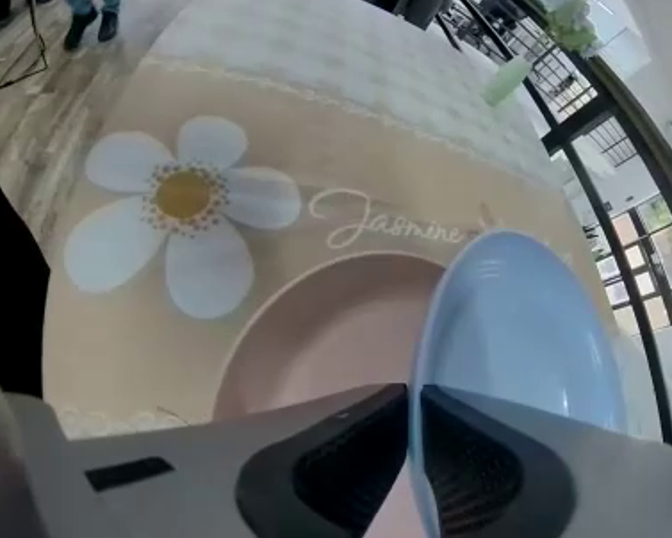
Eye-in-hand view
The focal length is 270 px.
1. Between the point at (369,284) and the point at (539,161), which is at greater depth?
The point at (539,161).
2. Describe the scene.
A gripper holds a blue plate upright over a pink one on a table. The table is covered with a beige mat showing a large white flower and the word "Jasmine", next to a pale checked cloth. Wood-look flooring, someone's feet and large dark-framed windows or partitions are visible in the background.
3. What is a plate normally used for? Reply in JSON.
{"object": "plate", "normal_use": "holding and serving food"}
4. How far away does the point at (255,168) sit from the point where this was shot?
Around 23.1 cm.
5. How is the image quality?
The image is brightly lit but a little soft, with strong wide-angle distortion.
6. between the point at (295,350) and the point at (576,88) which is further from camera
The point at (576,88).
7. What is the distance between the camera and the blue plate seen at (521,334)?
Around 15.6 cm.
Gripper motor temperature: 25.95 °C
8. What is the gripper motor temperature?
25.95 °C
